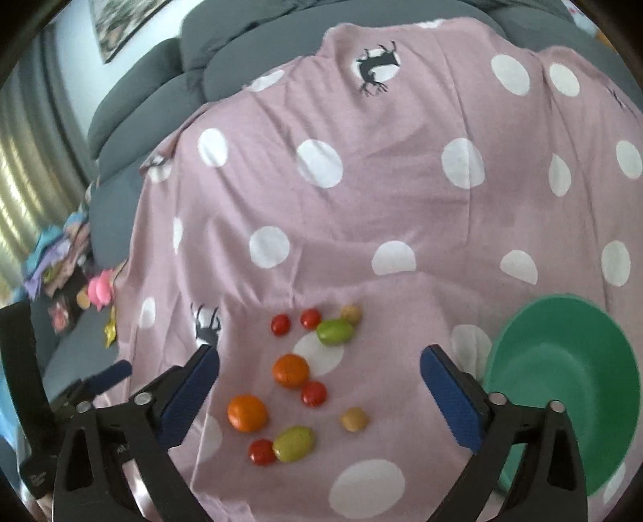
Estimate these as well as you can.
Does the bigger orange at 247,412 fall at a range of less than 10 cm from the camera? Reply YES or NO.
NO.

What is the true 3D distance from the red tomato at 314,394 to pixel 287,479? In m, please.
Approximately 0.103 m.

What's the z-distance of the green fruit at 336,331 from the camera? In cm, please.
Approximately 29.0 cm.

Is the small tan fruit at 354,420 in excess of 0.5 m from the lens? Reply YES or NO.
NO.

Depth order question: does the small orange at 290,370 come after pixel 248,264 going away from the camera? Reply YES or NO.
NO.

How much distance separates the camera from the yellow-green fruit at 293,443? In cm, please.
Approximately 19.7 cm.

